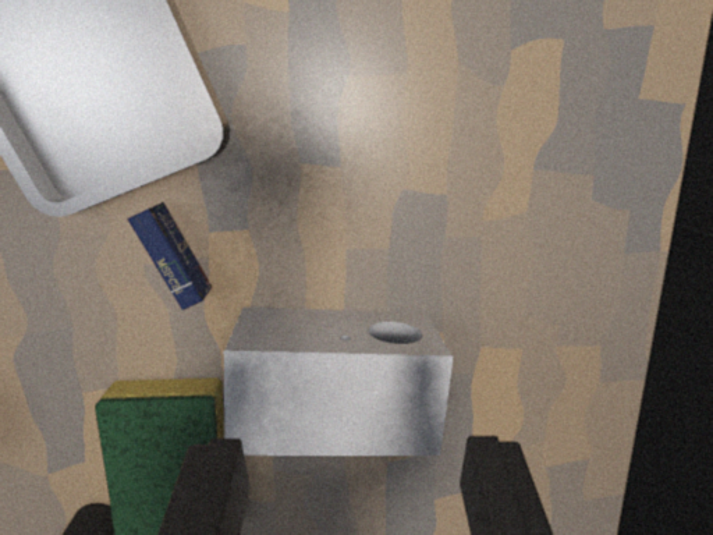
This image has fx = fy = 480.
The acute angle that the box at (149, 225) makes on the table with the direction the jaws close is 66 deg.
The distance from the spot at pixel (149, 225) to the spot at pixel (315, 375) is 106 millimetres.
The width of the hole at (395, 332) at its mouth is 28 millimetres.
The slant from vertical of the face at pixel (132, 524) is 90 deg.
